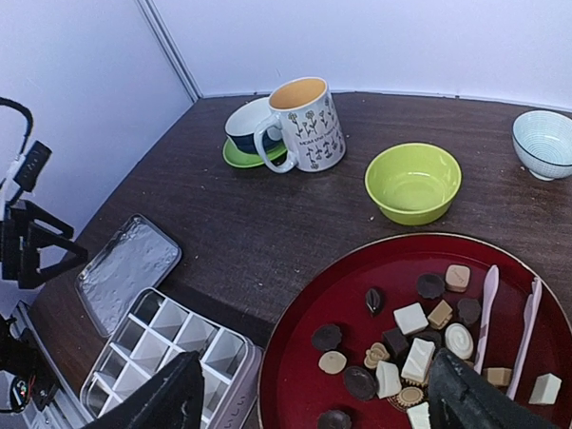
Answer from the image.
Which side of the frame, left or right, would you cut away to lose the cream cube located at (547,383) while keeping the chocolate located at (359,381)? right
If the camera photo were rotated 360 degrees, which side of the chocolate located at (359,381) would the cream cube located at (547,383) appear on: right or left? right
